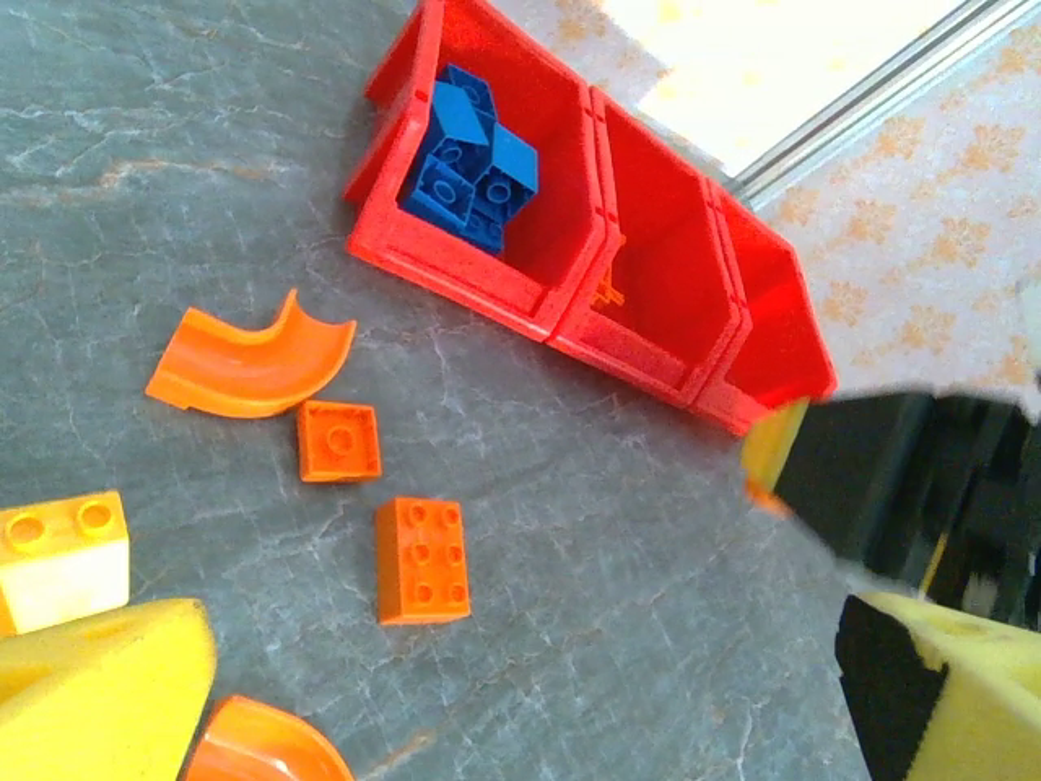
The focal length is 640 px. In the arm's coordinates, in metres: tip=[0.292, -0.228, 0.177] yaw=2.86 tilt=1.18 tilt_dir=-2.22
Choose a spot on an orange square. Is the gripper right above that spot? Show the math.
Orange square: at (339, 440)
Going straight down, the gripper lands at: (183, 727)
Gap right in the picture ≈ 0.030 m
Gap up in the picture ≈ 0.110 m
Picture right, in the arm's axes = (cos(yaw), sin(yaw)) = (cos(2.86), sin(2.86)) = (-0.961, 0.278)
Picture up, in the arm's axes = (-sin(yaw), cos(yaw)) = (-0.278, -0.961)
Move = gap right × picture right + gap up × picture up = 0.030 × (-0.961, 0.278) + 0.110 × (-0.278, -0.961) = (-0.059, -0.097) m
New position = tip + move = (0.292, -0.228) + (-0.059, -0.097) = (0.233, -0.325) m
Distance to move = √((-0.059)² + (-0.097)²) = 0.114 m
Lined up (within 0.02 m)? 0.114 ≥ 0.02, so no
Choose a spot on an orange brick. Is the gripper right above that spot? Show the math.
Orange brick: at (423, 558)
Going straight down, the gripper lands at: (183, 727)
Gap right in the picture ≈ 0.068 m
Gap up in the picture ≈ 0.063 m
Picture right, in the arm's axes = (cos(yaw), sin(yaw)) = (cos(2.86), sin(2.86)) = (-0.961, 0.278)
Picture up, in the arm's axes = (-sin(yaw), cos(yaw)) = (-0.278, -0.961)
Move = gap right × picture right + gap up × picture up = 0.068 × (-0.961, 0.278) + 0.063 × (-0.278, -0.961) = (-0.083, -0.042) m
New position = tip + move = (0.292, -0.228) + (-0.083, -0.042) = (0.209, -0.270) m
Distance to move = √((-0.083)² + (-0.042)²) = 0.093 m
Lined up (within 0.02 m)? 0.093 ≥ 0.02, so no
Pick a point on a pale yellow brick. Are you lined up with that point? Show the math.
Pale yellow brick: at (62, 558)
Going straight down, the gripper lands at: (183, 727)
Gap right in the picture ≈ -0.051 m
Gap up in the picture ≈ 0.035 m
Picture right, in the arm's axes = (cos(yaw), sin(yaw)) = (cos(2.86), sin(2.86)) = (-0.961, 0.278)
Picture up, in the arm's axes = (-sin(yaw), cos(yaw)) = (-0.278, -0.961)
Move = gap right × picture right + gap up × picture up = -0.051 × (-0.961, 0.278) + 0.035 × (-0.278, -0.961) = (0.039, -0.048) m
New position = tip + move = (0.292, -0.228) + (0.039, -0.048) = (0.331, -0.276) m
Distance to move = √(0.039² + (-0.048)²) = 0.062 m
Lined up (within 0.02 m)? 0.062 ≥ 0.02, so no
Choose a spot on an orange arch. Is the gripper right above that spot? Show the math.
Orange arch: at (252, 358)
Going straight down, the gripper lands at: (183, 727)
Gap right in the picture ≈ -0.013 m, ignoring height (the point only appears right of the landing spot because of the viewpoint)
Gap up in the picture ≈ 0.129 m
Picture right, in the arm's axes = (cos(yaw), sin(yaw)) = (cos(2.86), sin(2.86)) = (-0.961, 0.278)
Picture up, in the arm's axes = (-sin(yaw), cos(yaw)) = (-0.278, -0.961)
Move = gap right × picture right + gap up × picture up = -0.013 × (-0.961, 0.278) + 0.129 × (-0.278, -0.961) = (-0.023, -0.128) m
New position = tip + move = (0.292, -0.228) + (-0.023, -0.128) = (0.269, -0.356) m
Distance to move = √((-0.023)² + (-0.128)²) = 0.130 m
Lined up (within 0.02 m)? 0.130 ≥ 0.02, so no
